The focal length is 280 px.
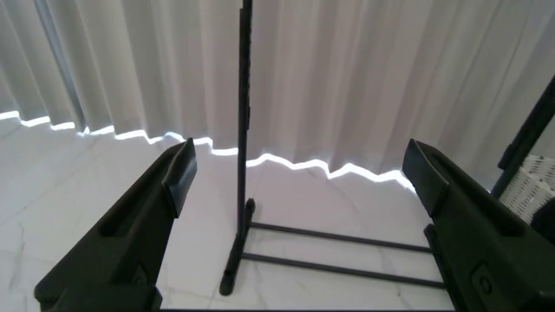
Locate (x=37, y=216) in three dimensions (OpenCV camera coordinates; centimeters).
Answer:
(-86.9, 21.6, 101.5)

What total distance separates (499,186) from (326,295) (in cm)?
57.3

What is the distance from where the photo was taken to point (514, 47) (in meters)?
1.07

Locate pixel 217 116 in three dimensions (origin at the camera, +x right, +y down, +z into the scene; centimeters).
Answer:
(-28.8, -19.9, 138.2)

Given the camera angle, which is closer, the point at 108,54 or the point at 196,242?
the point at 196,242

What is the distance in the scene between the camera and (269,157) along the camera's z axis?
1466 mm

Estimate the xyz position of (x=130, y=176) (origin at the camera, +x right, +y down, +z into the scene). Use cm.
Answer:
(-64.7, 8.6, 124.5)

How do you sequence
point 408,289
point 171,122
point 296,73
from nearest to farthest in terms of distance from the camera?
point 408,289
point 296,73
point 171,122

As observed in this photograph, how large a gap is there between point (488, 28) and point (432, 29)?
7.59 inches

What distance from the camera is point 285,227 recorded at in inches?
41.78

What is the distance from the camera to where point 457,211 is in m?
0.19

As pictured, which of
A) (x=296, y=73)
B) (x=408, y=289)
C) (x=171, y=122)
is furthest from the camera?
(x=171, y=122)

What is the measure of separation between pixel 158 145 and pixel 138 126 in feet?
0.68

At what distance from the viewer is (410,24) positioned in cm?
108.3

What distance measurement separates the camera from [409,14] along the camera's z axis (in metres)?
1.07

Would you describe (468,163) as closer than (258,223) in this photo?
No

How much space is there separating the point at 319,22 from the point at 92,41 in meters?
1.04

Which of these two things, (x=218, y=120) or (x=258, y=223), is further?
(x=218, y=120)

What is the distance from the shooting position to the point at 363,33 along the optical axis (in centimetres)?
110.8

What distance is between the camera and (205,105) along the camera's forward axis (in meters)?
1.39

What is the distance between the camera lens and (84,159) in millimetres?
1322

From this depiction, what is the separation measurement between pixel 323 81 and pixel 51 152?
1340mm

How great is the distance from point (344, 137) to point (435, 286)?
702 mm
